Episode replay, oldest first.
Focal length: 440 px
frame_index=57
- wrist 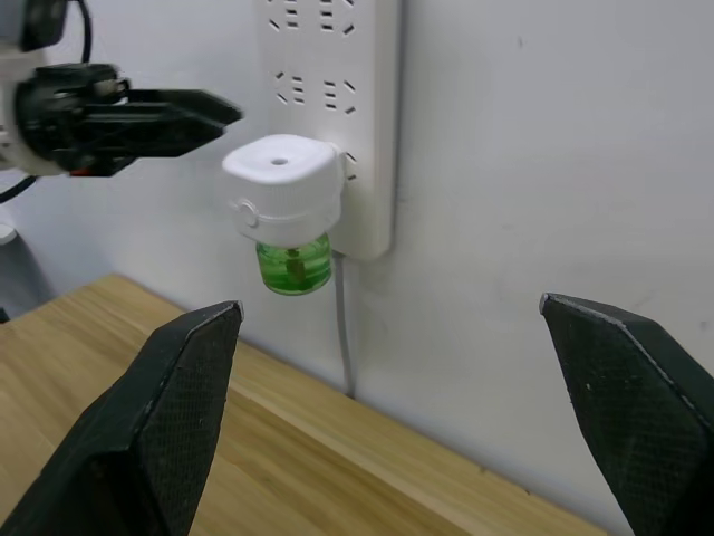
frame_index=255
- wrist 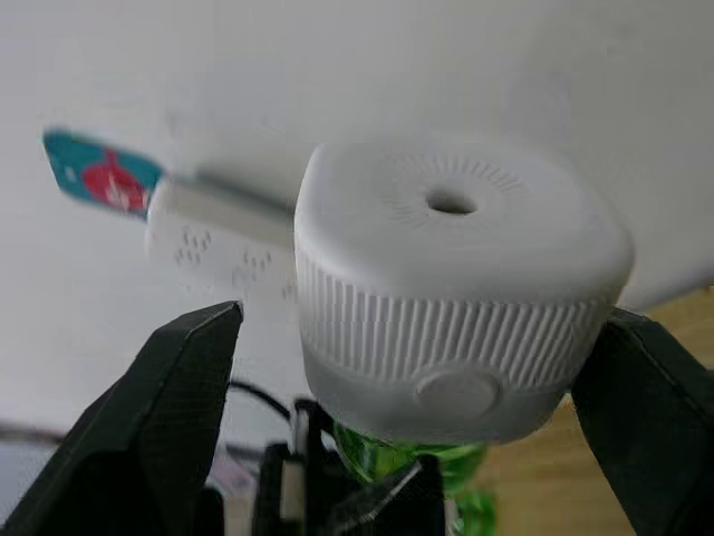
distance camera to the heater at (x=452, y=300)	6.6 cm
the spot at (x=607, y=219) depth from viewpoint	7.7 cm
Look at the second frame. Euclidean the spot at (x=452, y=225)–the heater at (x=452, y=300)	1.5 cm
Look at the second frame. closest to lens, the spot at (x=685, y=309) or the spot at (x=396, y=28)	the spot at (x=396, y=28)
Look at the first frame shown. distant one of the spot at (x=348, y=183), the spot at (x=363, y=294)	the spot at (x=363, y=294)
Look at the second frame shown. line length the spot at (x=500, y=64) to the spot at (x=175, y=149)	19.6 cm
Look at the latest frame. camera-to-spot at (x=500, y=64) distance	21.3 cm
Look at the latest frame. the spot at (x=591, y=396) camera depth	8.2 cm
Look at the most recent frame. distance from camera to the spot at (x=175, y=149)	27.5 cm
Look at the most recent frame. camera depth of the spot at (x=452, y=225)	7.4 cm
